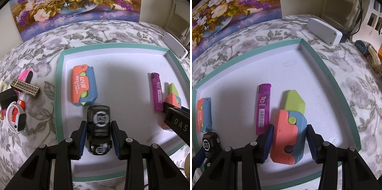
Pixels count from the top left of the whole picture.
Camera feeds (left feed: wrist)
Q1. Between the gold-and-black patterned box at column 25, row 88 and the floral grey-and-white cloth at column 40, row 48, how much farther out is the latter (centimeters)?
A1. ~7.1 cm.

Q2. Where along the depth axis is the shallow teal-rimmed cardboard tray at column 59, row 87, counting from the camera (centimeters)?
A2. ~14.0 cm.

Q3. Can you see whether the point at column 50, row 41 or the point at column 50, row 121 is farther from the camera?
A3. The point at column 50, row 41.

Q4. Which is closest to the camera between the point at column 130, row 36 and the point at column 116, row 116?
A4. The point at column 116, row 116.

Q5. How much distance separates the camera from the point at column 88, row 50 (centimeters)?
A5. ~17.7 cm.

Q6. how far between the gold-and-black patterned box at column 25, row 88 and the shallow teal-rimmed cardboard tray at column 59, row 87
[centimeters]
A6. ~8.4 cm.

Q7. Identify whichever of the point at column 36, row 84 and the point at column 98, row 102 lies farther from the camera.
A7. The point at column 36, row 84.

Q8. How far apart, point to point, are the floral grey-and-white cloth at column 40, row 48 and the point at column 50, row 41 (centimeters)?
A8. ~4.1 cm.

